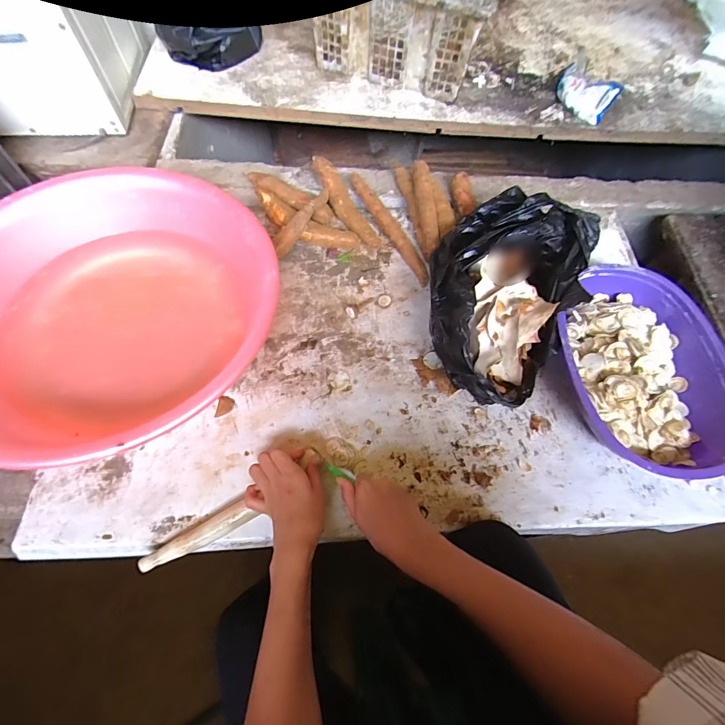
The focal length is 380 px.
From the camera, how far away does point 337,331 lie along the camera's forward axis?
0.580 m

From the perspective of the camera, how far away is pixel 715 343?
0.521 metres

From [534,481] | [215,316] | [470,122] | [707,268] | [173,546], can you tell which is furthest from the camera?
[470,122]

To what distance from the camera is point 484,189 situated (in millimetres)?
717

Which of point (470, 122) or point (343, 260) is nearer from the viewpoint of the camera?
point (343, 260)

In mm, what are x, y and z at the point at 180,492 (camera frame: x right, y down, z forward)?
(-223, 159, 464)

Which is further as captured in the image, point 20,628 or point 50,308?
point 20,628

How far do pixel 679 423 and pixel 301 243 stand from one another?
609 millimetres

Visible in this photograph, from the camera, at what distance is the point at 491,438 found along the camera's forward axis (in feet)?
1.684

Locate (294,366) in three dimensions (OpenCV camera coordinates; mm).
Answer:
(-99, 5, 551)

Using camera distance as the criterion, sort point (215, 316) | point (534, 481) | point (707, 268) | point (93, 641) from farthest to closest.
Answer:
point (93, 641) → point (707, 268) → point (215, 316) → point (534, 481)

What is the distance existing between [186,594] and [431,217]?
991 millimetres

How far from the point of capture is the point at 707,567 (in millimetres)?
1163

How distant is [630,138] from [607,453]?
2.295 feet

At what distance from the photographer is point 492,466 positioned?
19.55 inches

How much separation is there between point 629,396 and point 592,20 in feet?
3.433

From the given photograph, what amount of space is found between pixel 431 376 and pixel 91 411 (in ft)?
1.458

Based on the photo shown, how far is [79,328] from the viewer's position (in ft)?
1.721

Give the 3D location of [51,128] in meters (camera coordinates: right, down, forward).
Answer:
(-0.543, -0.409, 0.665)

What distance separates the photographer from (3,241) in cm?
50.2

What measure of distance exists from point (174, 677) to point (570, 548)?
0.951 meters

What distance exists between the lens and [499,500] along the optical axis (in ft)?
1.573

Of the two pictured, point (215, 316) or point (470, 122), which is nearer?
point (215, 316)
